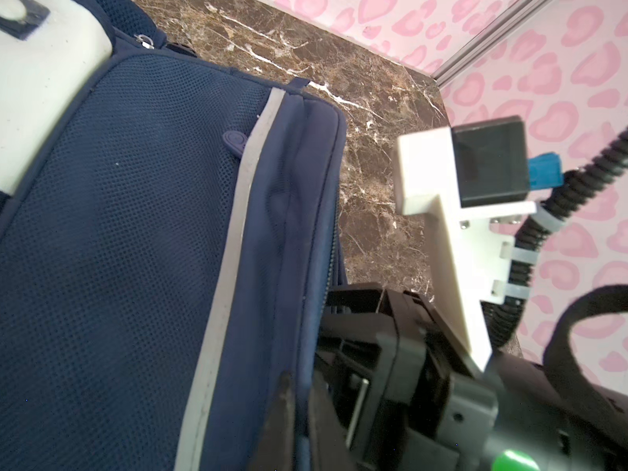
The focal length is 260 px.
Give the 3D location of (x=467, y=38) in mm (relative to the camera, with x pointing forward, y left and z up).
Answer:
(623, -349, 420)

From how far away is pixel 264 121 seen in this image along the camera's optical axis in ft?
0.486

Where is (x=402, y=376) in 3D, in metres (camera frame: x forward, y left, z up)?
(0.094, -0.030, -0.046)

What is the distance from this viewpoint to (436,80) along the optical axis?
0.709 meters

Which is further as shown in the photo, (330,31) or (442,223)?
(330,31)

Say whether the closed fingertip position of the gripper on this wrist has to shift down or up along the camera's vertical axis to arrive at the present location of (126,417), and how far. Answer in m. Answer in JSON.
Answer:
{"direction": "down", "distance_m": 0.017}

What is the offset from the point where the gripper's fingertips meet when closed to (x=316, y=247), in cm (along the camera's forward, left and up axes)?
(0.6, -0.7, 4.7)

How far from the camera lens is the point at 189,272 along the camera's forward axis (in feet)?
0.398

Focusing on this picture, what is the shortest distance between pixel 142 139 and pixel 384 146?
42.1cm

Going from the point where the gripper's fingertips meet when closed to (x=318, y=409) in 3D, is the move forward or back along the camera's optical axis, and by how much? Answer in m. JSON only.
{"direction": "back", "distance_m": 0.021}

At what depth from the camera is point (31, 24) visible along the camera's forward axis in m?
0.126

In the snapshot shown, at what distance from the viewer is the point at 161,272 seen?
11.8cm

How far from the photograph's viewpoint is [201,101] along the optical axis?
0.152 metres

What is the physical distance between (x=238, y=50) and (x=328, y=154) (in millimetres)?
329

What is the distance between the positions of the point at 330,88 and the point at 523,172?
401mm

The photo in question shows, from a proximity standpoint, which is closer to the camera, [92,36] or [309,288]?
[309,288]

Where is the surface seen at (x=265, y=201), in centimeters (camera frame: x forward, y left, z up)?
(13.1, 2.5, 1.6)

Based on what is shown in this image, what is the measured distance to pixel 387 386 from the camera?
95mm

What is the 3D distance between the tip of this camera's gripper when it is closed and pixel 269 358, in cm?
1.9

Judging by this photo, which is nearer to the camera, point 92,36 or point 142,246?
point 142,246

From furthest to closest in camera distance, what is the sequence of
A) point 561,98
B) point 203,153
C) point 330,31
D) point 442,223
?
point 561,98, point 330,31, point 203,153, point 442,223

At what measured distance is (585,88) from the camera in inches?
20.56

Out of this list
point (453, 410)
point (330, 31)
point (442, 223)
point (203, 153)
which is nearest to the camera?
point (453, 410)

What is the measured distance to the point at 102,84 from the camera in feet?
0.442

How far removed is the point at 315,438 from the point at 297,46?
0.486 metres

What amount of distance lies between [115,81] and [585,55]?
0.757 m

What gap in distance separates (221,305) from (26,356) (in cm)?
7.5
